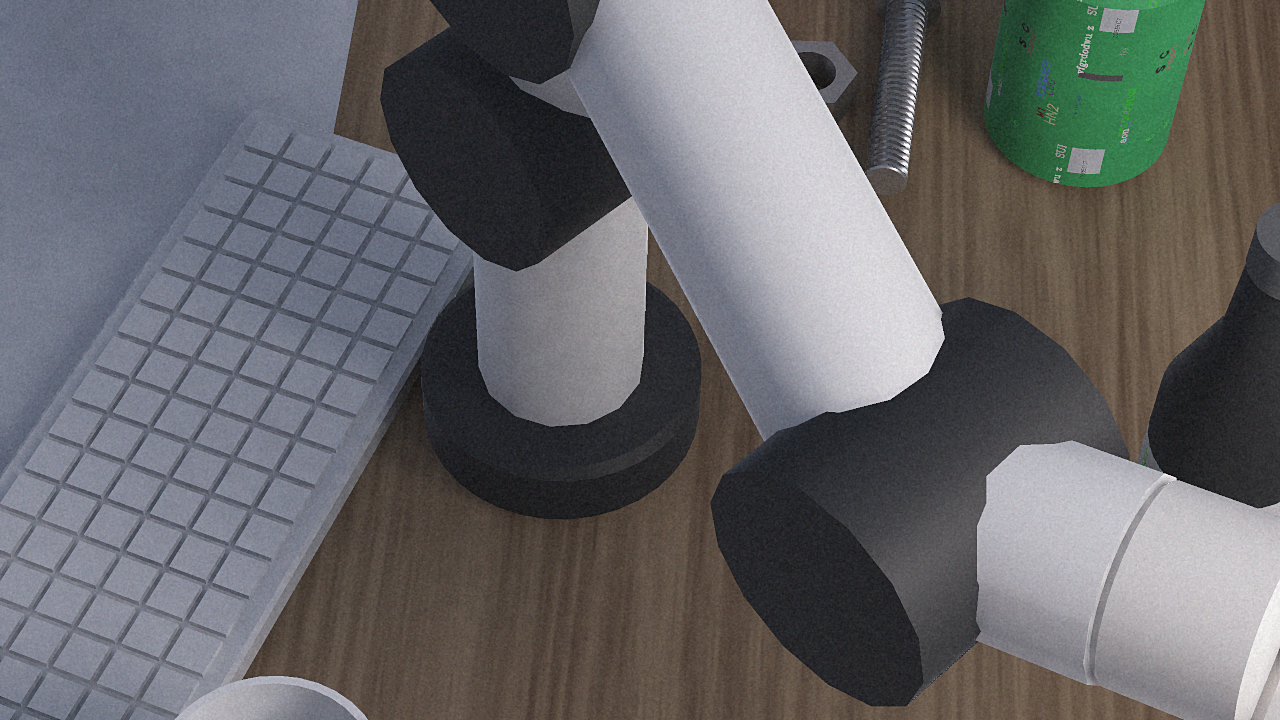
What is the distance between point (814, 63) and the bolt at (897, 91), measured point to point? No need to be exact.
5 centimetres.
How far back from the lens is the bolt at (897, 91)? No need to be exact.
116 centimetres.
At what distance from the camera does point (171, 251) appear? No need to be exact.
111 centimetres.
